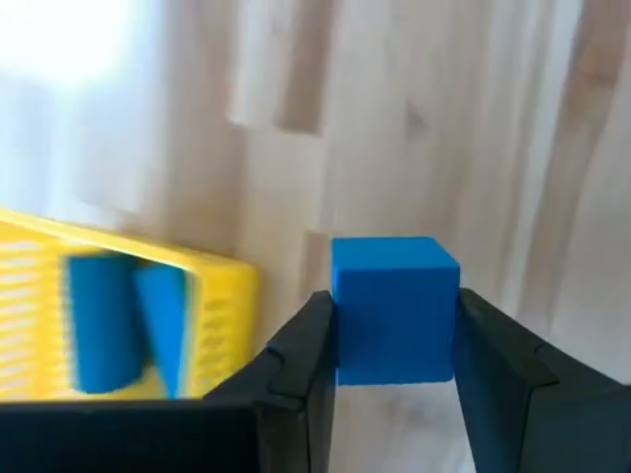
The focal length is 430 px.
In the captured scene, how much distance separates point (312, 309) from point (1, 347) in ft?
0.57

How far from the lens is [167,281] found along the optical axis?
0.631 ft

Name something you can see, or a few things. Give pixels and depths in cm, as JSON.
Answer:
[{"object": "blue cube", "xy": [392, 284], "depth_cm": 9.4}]

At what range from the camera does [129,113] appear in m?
0.21

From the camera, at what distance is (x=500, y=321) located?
83 mm

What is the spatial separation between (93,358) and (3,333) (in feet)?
0.12

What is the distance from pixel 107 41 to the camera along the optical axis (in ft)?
0.70

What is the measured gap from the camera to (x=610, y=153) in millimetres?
136

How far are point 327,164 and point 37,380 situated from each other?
0.567ft

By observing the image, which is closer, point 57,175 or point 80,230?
point 80,230

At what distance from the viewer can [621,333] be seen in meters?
0.14

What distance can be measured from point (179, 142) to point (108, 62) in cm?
5.7

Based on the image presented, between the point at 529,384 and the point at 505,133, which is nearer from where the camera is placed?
the point at 529,384

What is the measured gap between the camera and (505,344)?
73 millimetres

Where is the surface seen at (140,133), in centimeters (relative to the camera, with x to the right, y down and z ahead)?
(-8.3, -4.9, 21.2)

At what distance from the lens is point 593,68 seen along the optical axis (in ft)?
0.45

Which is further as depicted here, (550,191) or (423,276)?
(550,191)

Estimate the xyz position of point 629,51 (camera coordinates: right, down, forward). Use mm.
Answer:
(104, -61, 132)
